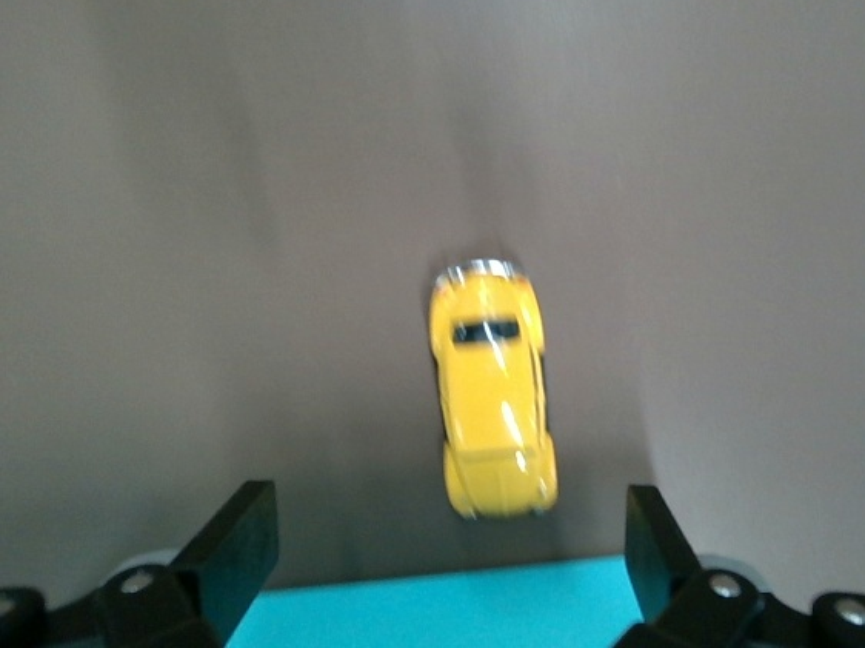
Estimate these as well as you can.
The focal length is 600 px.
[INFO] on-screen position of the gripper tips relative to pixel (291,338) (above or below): below
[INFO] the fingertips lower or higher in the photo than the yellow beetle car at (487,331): lower
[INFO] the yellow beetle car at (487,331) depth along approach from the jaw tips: 2 inches
